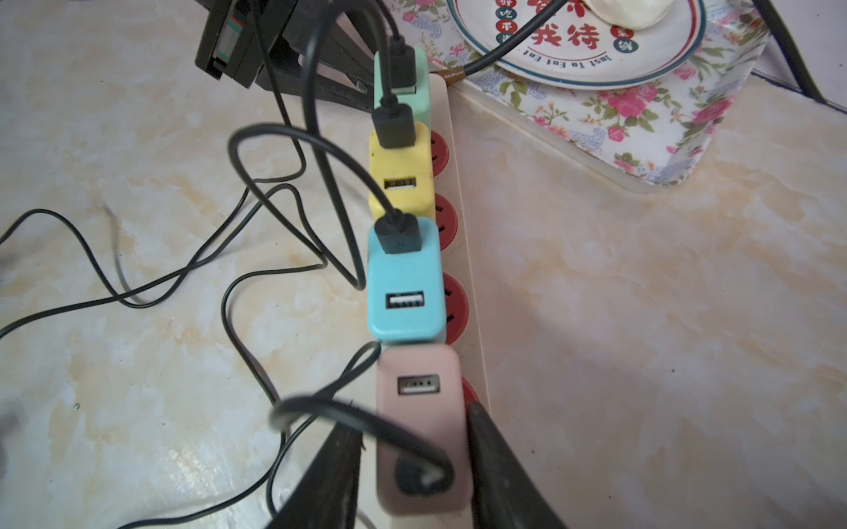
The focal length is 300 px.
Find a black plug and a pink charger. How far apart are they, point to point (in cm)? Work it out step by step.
Black plug: at (395, 226), depth ≈ 9.4 cm
Pink charger: at (419, 373), depth ≈ 8.6 cm
Difference in the image plane ≈ 4.1 cm
Depth difference = 9.4 − 8.6 = 0.8 cm
Total distance = √(difference in the image plane² + depth difference²) = √(4.1² + 0.8²) = 4.2 cm
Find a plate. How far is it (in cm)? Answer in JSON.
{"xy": [583, 54], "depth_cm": 24.2}
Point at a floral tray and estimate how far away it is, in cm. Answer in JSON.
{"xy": [645, 127], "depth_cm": 21.9}
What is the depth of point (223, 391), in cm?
16.3
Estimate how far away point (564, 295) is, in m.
0.177
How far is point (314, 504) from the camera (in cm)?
6.0
